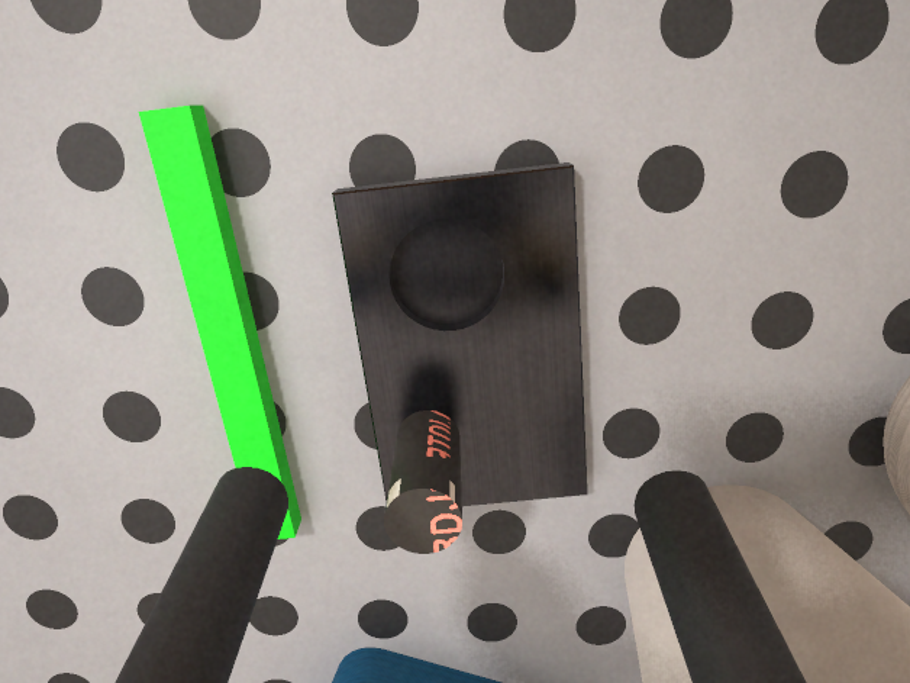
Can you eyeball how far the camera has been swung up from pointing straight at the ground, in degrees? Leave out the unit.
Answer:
21
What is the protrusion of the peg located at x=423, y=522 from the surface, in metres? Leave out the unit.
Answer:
0.038
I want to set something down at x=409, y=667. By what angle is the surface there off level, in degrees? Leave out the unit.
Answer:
90
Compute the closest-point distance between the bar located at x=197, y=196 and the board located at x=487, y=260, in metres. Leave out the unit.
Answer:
0.029
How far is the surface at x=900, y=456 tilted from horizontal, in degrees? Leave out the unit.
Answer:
84
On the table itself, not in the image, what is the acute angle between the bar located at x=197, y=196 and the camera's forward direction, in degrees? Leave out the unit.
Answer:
5
